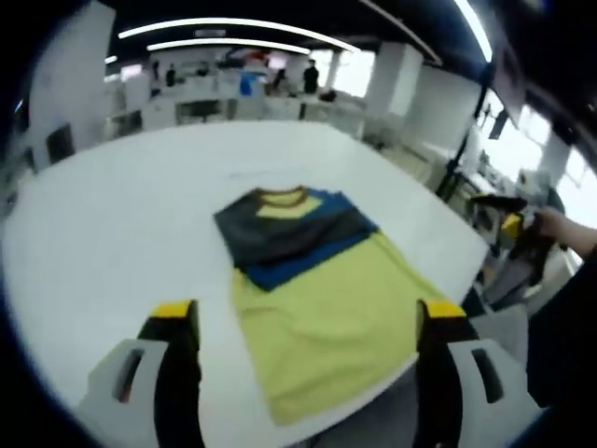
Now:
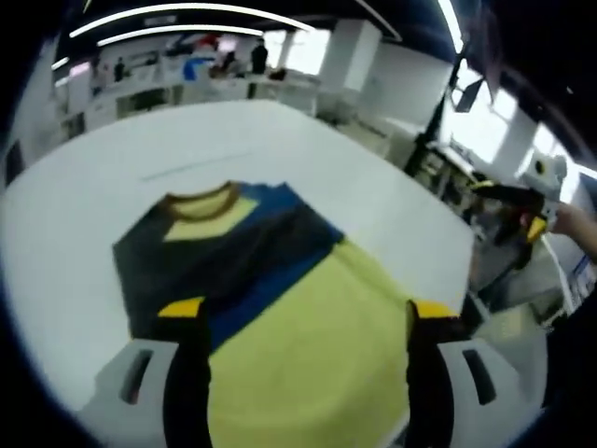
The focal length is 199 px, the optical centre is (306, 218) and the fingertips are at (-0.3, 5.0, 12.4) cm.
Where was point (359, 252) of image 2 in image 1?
[390, 242]
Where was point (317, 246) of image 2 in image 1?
[359, 232]
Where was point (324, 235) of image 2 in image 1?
[365, 225]
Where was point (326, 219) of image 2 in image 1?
[367, 217]
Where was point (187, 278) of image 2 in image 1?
[272, 240]
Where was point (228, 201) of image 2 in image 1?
[300, 198]
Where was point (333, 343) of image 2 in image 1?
[366, 291]
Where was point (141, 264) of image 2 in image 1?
[240, 228]
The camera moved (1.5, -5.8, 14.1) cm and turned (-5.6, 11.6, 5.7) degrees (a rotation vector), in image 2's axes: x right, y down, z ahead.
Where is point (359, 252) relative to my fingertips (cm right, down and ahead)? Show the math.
In image 1: (390, 242)
Lens distortion: small
Without the rotation = (390, 242) rotated by (5.6, -11.6, -5.7) degrees = (346, 216)
Parallax in y = 216 − 252 = -36 px
Pixels from centre = 216 − 218 = -2 px
Depth = (focal length × move down − pixels from centre × move ahead) ÷ parallax = (199 × (-5.8) − (-2) × 14.1) ÷ (-36) = (-1154.2 − (-28.2)) ÷ (-36) = -1126 ÷ (-36) = 31.3 cm
Right of the camera ≈ 8.7 cm
Down from the camera ≈ 5.5 cm
Offset = (right, down, depth) − fingertips = (8.7, 5.5, 31.3) − (-0.3, 5.0, 12.4) = (9.0, 0.5, 18.9) cm
Between the fingers? no
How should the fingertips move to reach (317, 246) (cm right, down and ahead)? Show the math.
In image 1: (359, 232)
Lens distortion: small
Without the rotation = (359, 232) rotated by (5.6, -11.6, -5.7) degrees = (318, 209)
Parallax in y = 209 − 246 = -37 px
Pixels from centre = 209 − 218 = -9 px
Depth = (focal length × move down − pixels from centre × move ahead) ÷ parallax = (199 × (-5.8) − (-9) × 14.1) ÷ (-37) = (-1154.2 − (-126.9)) ÷ (-37) = -1027.3 ÷ (-37) = 27.8 cm
Right of the camera = (x − centre x) × depth ÷ focal length = (317 − 306) × 27.8 ÷ 199 = 1.5 cm
Down from the camera = (y − centre y) × depth ÷ focal length = (246 − 218) × 27.8 ÷ 199 = 3.9 cm
Offset = (right, down, depth) − fingertips = (1.5, 3.9, 27.8) − (-0.3, 5.0, 12.4) = (1.8, -1.1, 15.4) cm
Between the fingers? no
